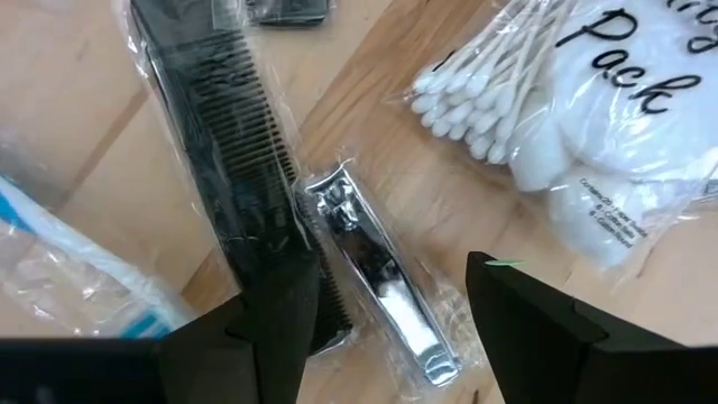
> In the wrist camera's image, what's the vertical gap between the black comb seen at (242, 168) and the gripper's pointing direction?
26 millimeters up
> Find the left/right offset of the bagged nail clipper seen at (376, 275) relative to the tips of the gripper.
5 millimeters to the left
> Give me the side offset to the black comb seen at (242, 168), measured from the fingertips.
47 millimeters to the left
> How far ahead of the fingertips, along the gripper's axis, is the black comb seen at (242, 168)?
about 16 millimeters
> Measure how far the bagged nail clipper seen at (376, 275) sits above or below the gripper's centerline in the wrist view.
6 millimeters down
